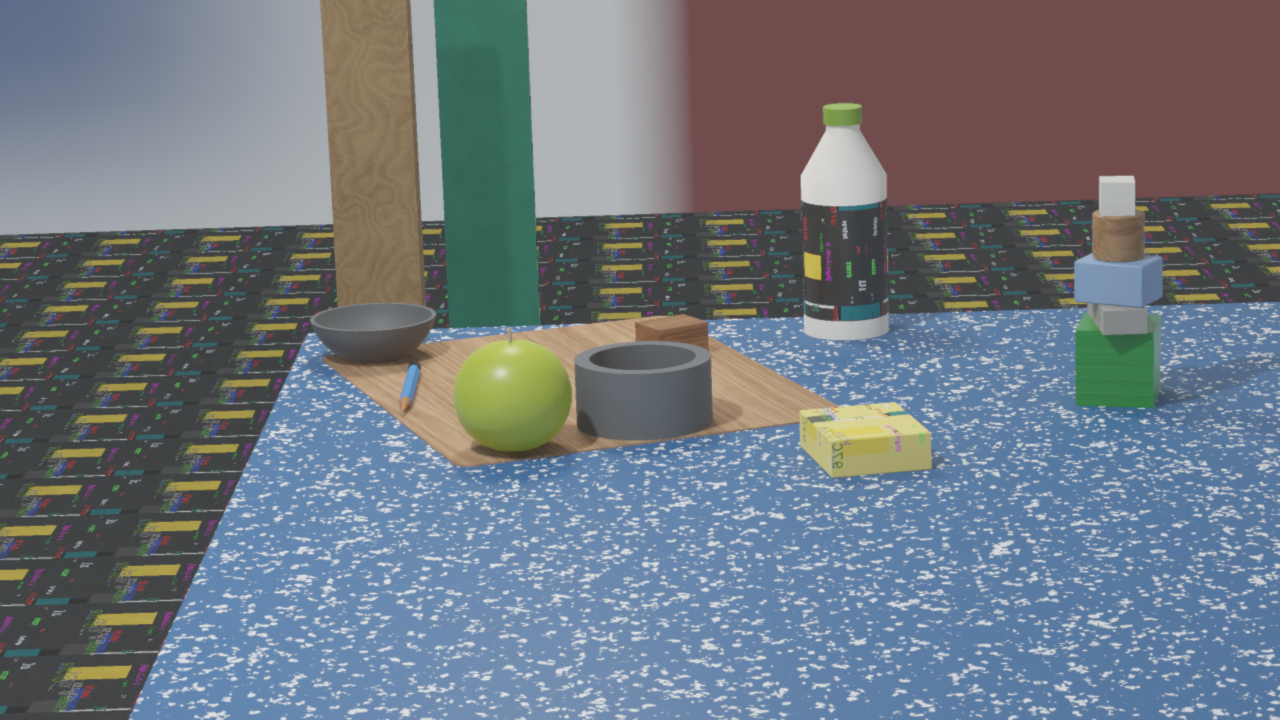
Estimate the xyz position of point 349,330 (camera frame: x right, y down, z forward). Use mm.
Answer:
(-223, -23, 2415)

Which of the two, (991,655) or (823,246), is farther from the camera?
(823,246)

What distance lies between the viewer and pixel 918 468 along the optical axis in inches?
82.82

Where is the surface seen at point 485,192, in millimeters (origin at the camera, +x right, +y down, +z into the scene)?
(-261, -282, 5314)

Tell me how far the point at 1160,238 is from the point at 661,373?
14.553ft

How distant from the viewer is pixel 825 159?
245.4 centimetres

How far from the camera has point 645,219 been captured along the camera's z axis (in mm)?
6868

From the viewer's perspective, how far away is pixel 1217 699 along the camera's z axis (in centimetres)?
165.9

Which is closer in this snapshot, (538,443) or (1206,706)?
(1206,706)

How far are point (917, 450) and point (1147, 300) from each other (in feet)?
0.793

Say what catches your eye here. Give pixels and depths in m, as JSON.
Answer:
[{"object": "cylinder", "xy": [1119, 237], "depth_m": 2.228}]

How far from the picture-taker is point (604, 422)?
2.203m

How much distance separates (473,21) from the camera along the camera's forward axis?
5.245 meters

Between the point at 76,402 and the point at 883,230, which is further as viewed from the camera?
the point at 76,402

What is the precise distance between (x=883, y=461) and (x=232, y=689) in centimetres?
54.7

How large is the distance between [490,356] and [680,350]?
16.8cm

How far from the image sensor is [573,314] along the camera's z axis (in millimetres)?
5989

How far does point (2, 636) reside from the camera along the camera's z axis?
4223mm
